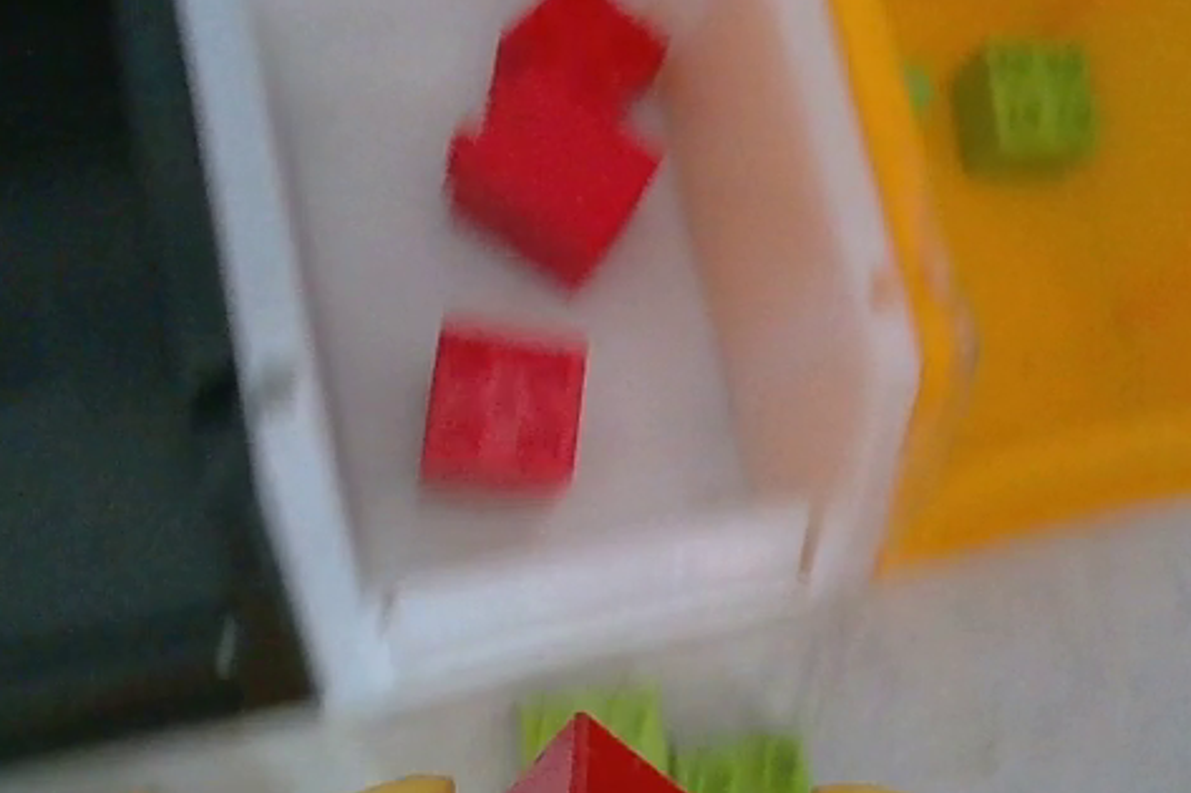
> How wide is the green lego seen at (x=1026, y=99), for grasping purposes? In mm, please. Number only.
36
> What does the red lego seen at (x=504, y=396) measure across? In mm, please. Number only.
32
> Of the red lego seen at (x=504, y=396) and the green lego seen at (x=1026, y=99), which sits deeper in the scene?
green lego
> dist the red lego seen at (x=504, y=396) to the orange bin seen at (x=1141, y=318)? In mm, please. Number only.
187
